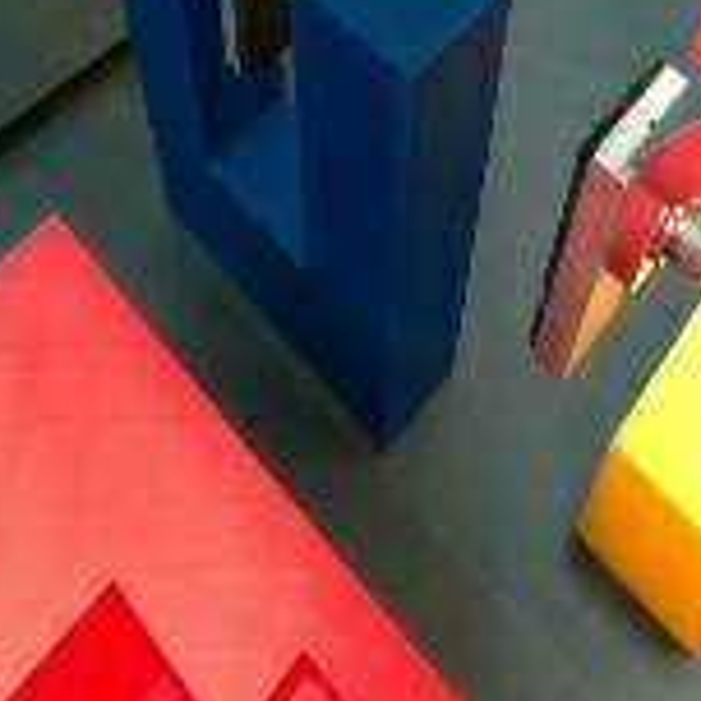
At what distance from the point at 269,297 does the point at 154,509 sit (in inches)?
3.27

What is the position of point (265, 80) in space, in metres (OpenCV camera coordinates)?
(-0.024, -0.057, 0.202)

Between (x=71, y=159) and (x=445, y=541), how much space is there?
0.527 feet

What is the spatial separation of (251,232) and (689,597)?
0.422 ft

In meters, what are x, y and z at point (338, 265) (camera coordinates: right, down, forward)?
(-0.003, -0.015, 0.169)

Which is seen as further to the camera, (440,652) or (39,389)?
(440,652)

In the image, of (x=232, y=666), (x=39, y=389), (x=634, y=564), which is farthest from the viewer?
(x=634, y=564)

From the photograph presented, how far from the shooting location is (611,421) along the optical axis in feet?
0.677

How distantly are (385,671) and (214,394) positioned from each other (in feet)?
0.333

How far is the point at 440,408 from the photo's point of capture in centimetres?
20.8

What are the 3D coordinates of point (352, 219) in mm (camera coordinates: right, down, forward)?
(1, -21, 154)

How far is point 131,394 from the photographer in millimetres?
146

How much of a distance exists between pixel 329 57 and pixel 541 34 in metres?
0.174

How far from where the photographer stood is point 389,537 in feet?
0.629

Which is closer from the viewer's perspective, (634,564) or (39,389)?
(39,389)

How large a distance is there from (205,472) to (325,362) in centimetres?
6.8

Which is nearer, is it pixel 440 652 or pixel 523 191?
pixel 440 652

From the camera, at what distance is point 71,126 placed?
25.5cm

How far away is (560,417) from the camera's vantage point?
207mm

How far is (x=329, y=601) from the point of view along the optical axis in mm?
129

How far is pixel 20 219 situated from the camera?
237mm

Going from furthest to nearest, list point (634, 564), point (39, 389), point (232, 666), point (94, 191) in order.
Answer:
point (94, 191) > point (634, 564) > point (39, 389) > point (232, 666)

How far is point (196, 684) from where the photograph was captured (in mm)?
123
